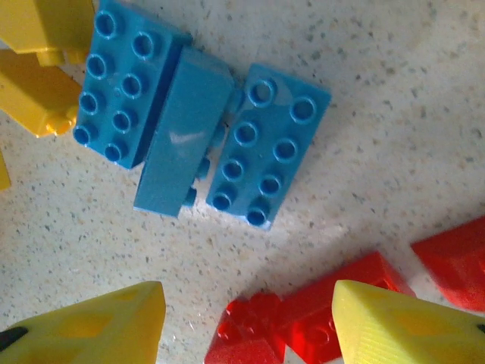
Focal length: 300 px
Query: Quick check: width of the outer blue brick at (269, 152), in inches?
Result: 1.2 in
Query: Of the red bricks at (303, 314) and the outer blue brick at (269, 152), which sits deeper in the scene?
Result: the red bricks
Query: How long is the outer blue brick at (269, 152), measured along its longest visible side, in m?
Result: 0.061 m
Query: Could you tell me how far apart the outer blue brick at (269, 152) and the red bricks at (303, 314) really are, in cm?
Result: 8.4 cm
